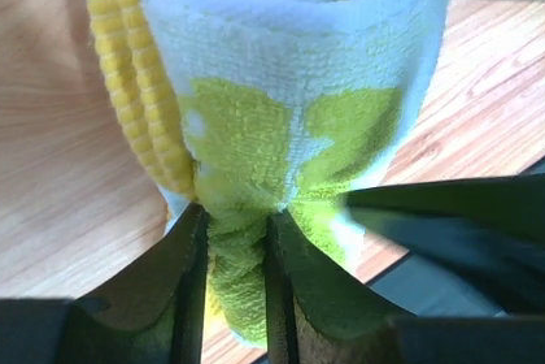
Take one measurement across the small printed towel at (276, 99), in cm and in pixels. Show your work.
Real size ≈ 7.2 cm
Edge pixels: (94, 36), (400, 142)
Apparent size = √((400 − 94)² + (142 − 36)²) = 324 px
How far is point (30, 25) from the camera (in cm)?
11.1
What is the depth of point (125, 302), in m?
0.077
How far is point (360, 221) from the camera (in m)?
0.115
